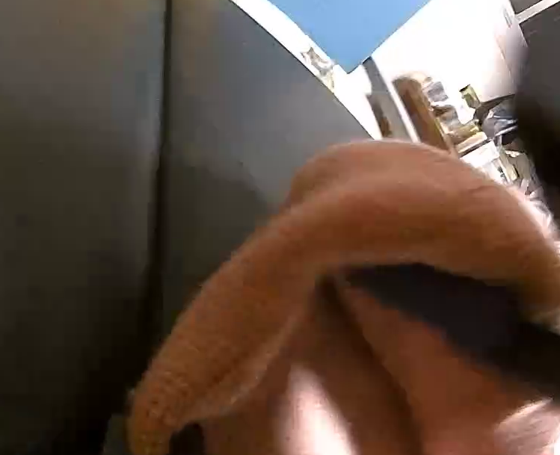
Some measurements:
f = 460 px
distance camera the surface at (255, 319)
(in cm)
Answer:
The surface at (255, 319) appears at a camera distance of 10.1 centimetres.
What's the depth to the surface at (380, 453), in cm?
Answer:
The z-distance from the camera to the surface at (380, 453) is 11.3 centimetres.
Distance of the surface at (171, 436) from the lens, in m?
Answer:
In this image, the depth of the surface at (171, 436) is roughly 0.096 metres.
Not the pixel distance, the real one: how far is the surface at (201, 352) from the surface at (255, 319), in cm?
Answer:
The straight-line distance between the surface at (201, 352) and the surface at (255, 319) is 1.4 centimetres.
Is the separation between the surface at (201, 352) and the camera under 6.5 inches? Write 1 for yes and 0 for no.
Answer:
1
